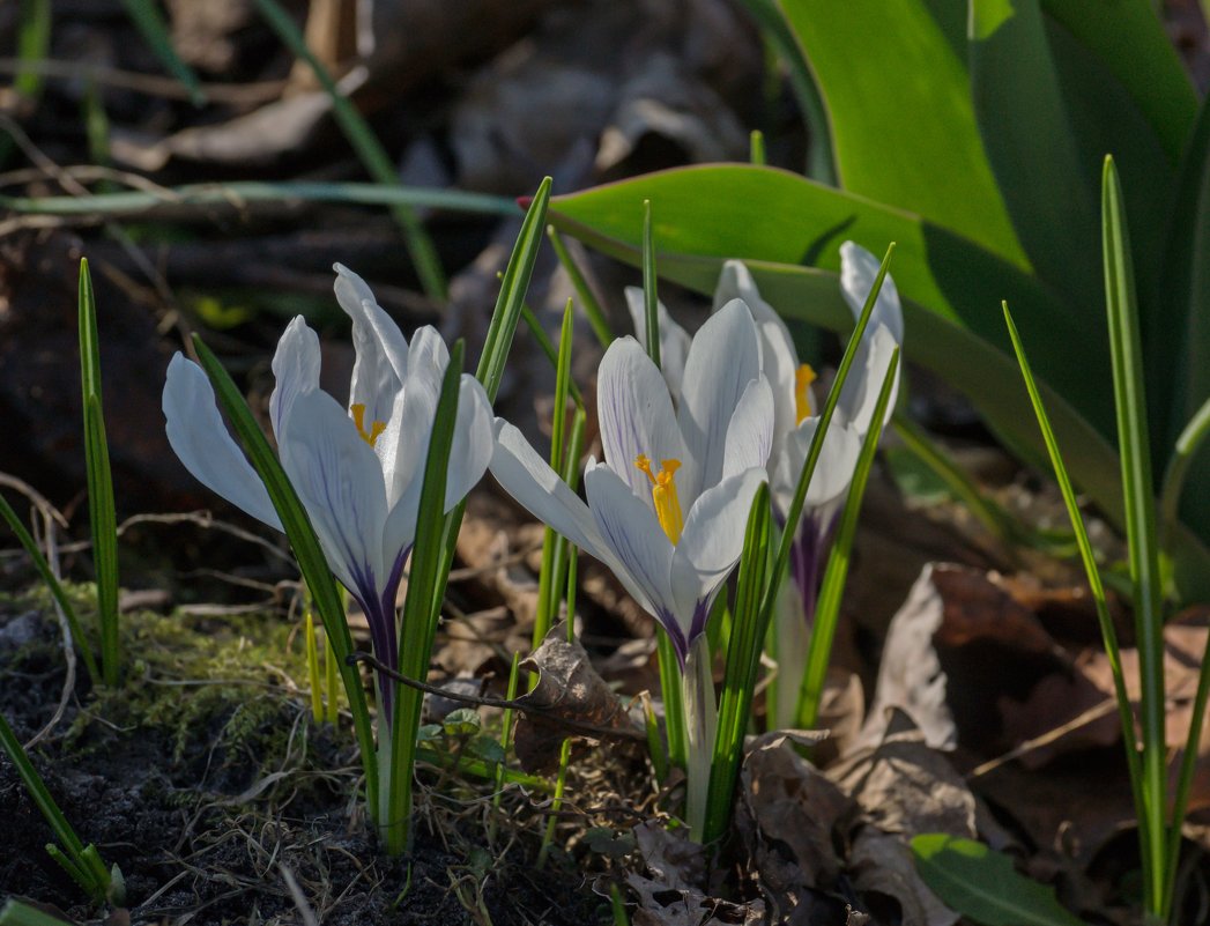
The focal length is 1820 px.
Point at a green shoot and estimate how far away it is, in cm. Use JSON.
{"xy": [418, 616], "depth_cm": 33.9}
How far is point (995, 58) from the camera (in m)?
0.431
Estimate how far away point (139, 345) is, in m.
0.554
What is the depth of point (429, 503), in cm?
32.5
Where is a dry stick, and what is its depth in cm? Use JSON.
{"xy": [499, 703], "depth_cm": 35.1}
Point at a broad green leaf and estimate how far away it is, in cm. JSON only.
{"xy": [1123, 140], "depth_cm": 47.1}
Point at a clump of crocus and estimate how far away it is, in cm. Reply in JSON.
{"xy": [342, 453], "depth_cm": 32.6}
